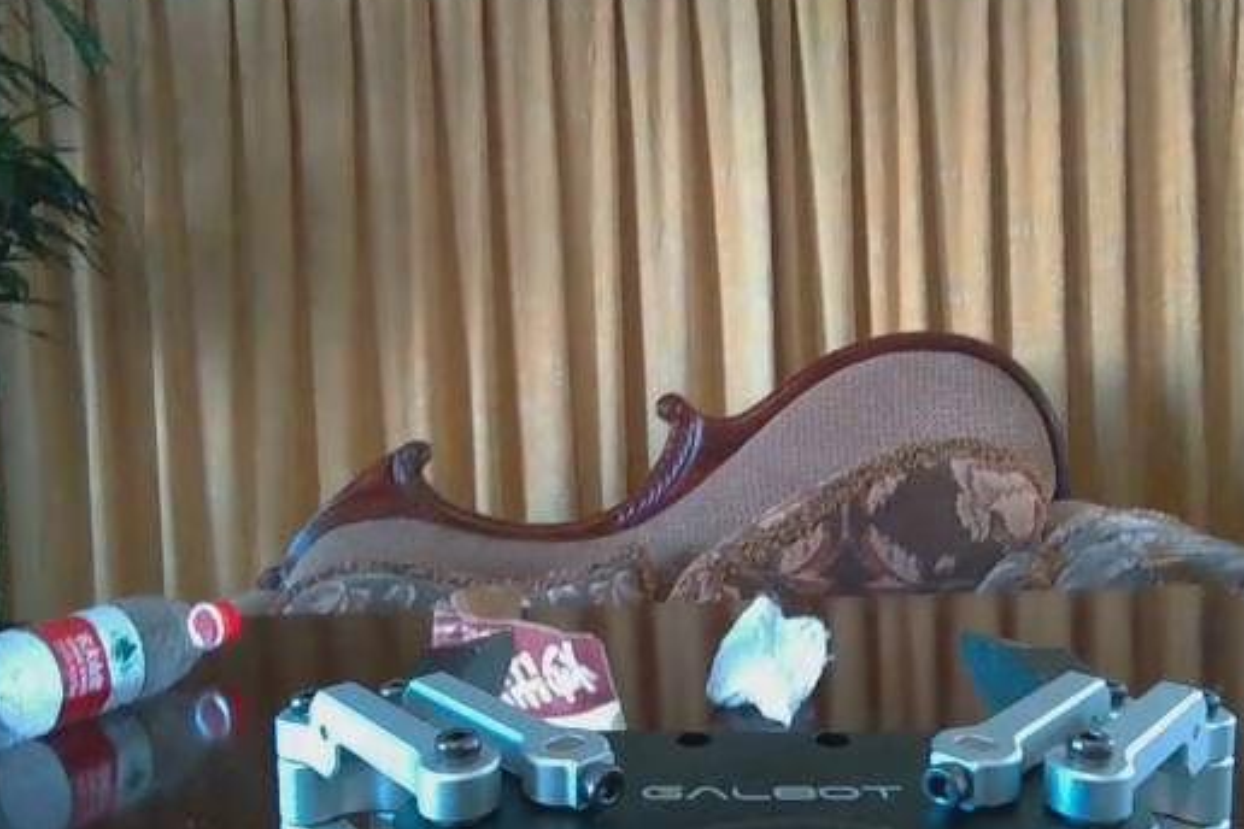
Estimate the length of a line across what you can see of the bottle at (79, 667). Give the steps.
Real size ~ 6.2 cm
Edges: (65, 615), (93, 715)
Size in the image = sqrt((93 - 65)**2 + (715 - 615)**2) = 104 px
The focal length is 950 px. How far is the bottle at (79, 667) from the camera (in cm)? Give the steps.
Depth = focal length * real size / size in the image = 950 * 6.2 / 104 = 56.6 cm
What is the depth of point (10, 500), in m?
2.556
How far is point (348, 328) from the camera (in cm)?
254.0
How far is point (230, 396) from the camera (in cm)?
255.8
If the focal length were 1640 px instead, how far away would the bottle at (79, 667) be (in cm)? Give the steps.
Depth = focal length * real size / size in the image = 1640 * 6.2 / 104 = 97.8 cm
